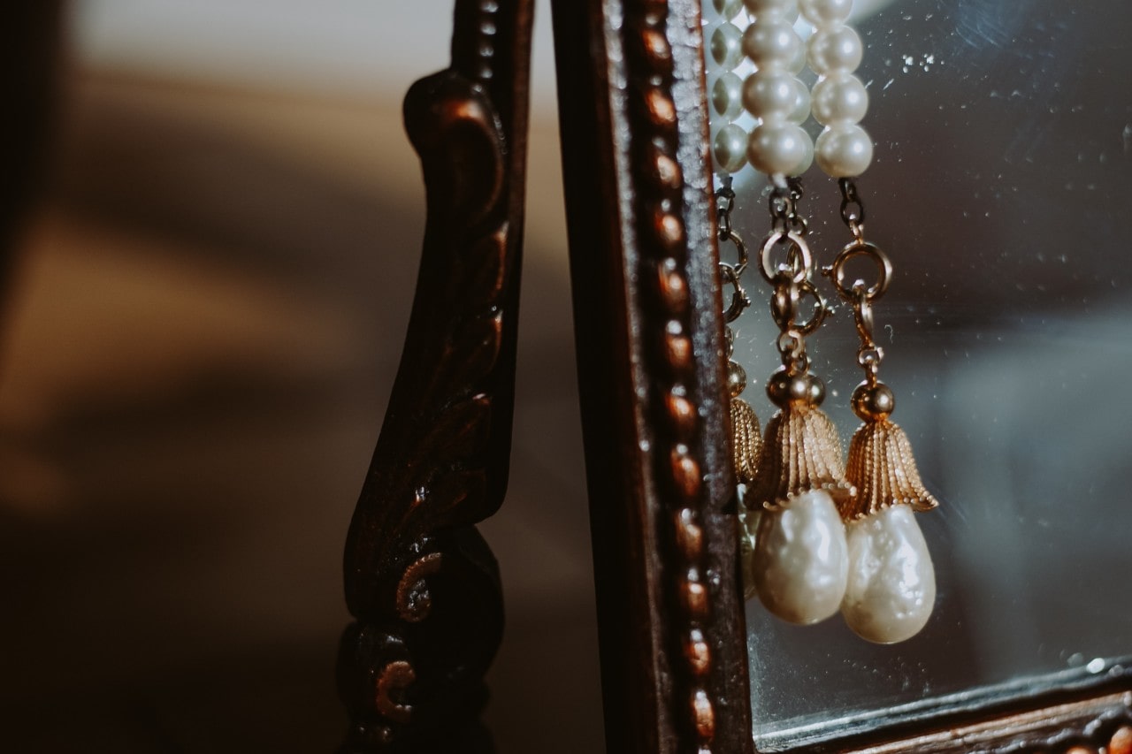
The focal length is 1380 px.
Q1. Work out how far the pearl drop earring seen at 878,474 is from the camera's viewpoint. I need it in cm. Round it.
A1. roughly 16 centimetres

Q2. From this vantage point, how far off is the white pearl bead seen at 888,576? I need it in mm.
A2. roughly 156 millimetres

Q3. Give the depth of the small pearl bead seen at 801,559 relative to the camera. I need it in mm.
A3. roughly 150 millimetres

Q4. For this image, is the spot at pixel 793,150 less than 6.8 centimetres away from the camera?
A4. nope

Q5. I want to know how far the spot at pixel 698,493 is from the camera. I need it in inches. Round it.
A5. roughly 6 inches

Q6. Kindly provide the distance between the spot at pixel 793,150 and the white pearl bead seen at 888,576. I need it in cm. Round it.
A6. roughly 5 centimetres

